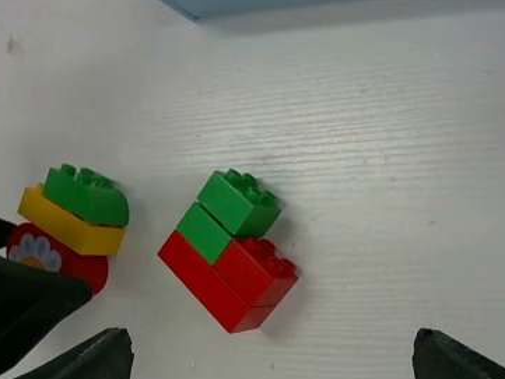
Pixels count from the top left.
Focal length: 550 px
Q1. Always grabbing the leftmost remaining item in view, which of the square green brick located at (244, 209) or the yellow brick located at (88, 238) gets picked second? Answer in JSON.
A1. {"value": "the square green brick"}

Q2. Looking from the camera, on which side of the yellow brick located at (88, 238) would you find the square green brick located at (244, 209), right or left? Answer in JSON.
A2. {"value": "right"}

